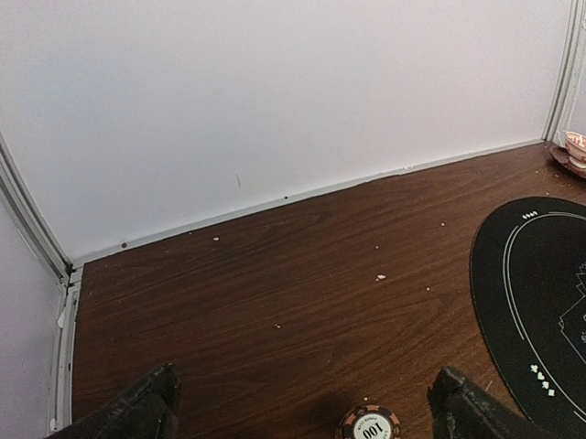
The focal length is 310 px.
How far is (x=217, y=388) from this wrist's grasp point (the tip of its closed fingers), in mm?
190

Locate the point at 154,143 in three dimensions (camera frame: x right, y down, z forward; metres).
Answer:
(-0.187, -0.109, 0.351)

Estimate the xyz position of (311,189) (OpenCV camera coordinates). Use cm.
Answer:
(1.6, -6.2, 48.4)

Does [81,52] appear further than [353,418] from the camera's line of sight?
Yes

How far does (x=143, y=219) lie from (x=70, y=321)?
178 mm

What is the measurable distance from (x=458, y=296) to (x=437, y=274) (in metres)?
0.04

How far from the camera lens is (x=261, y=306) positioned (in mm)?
312

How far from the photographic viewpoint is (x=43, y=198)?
0.32m

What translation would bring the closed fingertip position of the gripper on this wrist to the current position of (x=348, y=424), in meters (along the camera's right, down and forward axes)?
(0.031, 0.082, 0.089)

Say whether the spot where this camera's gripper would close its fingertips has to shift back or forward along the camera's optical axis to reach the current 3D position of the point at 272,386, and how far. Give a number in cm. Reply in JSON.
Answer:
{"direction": "forward", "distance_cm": 15.2}

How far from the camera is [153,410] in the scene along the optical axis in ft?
0.24

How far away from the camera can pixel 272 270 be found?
352 millimetres

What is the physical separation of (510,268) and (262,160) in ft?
1.20

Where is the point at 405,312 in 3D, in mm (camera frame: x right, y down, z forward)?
(107, 86, 298)

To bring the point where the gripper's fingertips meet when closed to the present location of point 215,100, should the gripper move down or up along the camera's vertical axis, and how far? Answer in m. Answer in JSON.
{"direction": "up", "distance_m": 0.212}

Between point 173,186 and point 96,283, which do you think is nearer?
point 96,283

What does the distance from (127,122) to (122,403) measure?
352 mm

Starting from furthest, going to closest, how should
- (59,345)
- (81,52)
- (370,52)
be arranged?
(370,52)
(59,345)
(81,52)

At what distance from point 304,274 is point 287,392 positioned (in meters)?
0.14

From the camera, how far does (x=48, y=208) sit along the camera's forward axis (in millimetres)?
333

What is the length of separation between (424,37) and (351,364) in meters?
0.46

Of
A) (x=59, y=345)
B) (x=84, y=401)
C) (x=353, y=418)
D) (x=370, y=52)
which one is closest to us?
(x=353, y=418)

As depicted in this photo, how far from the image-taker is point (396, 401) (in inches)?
8.94

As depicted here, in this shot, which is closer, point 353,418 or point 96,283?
point 353,418

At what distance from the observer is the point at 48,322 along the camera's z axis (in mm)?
314

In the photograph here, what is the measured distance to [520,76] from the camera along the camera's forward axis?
1.669 ft

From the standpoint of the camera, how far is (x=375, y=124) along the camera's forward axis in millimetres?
458
